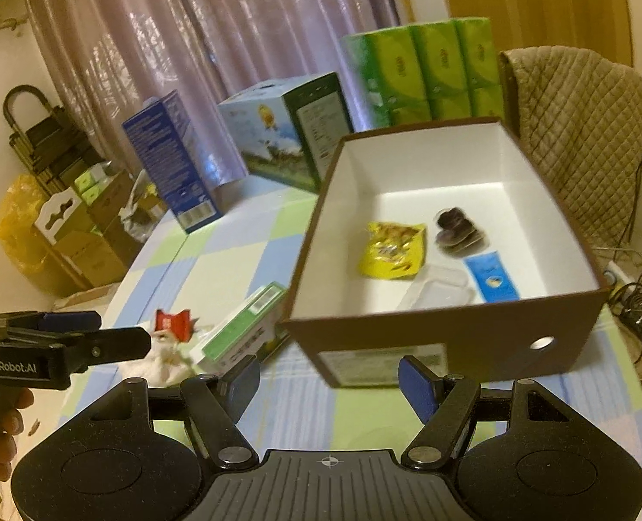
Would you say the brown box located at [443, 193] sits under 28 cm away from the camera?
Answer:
no
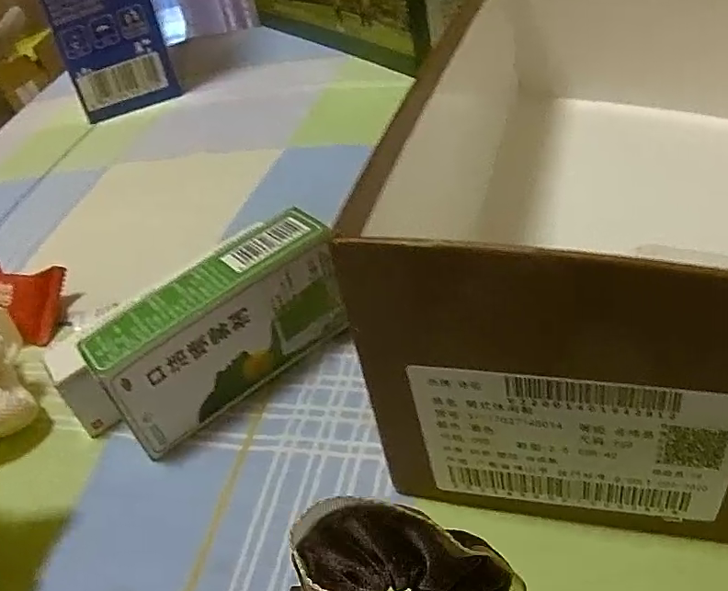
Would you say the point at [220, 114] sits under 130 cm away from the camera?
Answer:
yes
